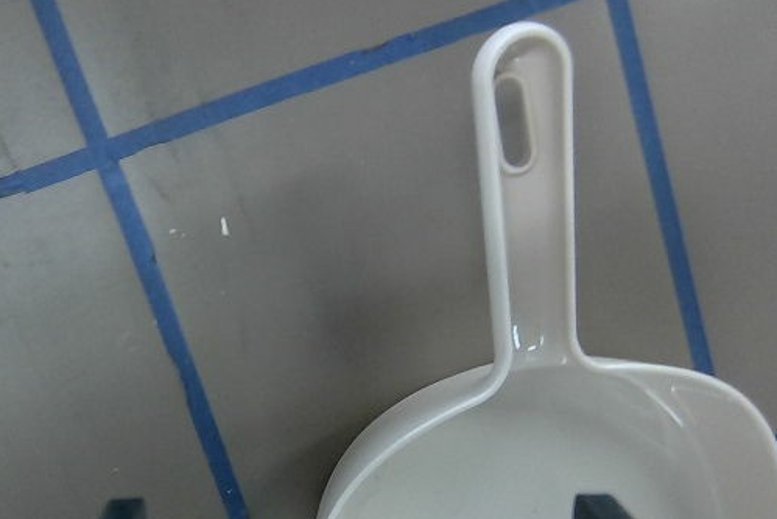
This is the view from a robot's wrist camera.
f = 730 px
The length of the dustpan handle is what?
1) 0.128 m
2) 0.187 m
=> 1
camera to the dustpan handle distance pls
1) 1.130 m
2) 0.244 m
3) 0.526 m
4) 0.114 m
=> 2
